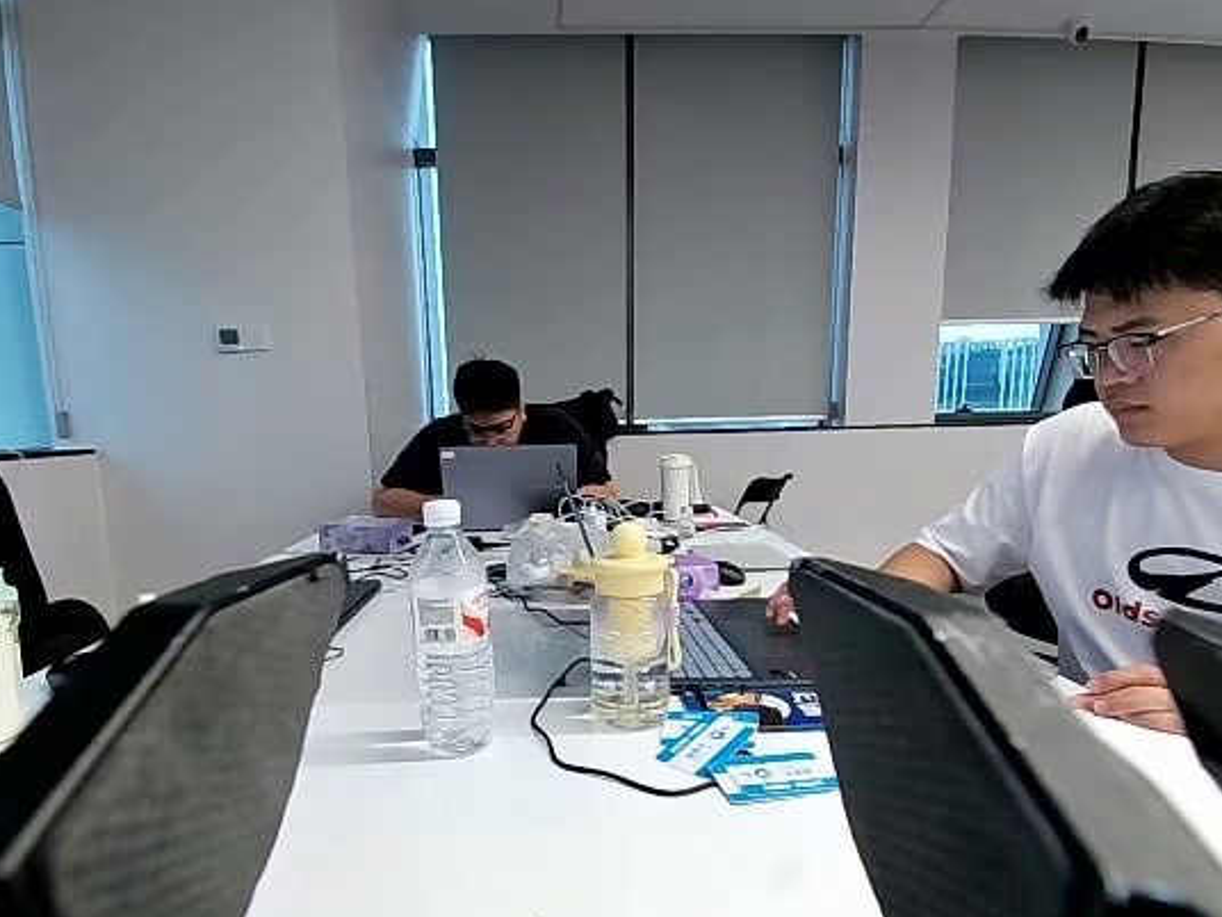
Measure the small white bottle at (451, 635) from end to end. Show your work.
Actual span ≈ 23.0 cm
Edge pixels: (440, 500), (462, 754)
Span in the image = √((462 − 440)² + (754 − 500)²) = 255 px
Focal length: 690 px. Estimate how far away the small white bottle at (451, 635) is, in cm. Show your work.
Distance = focal length × actual span / span in the image = 690 × 23.0 / 255 = 62.2 cm
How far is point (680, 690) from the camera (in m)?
0.75
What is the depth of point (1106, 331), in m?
0.71
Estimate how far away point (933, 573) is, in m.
1.02
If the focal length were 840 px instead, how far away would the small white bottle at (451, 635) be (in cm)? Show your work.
Distance = focal length × actual span / span in the image = 840 × 23.0 / 255 = 75.8 cm
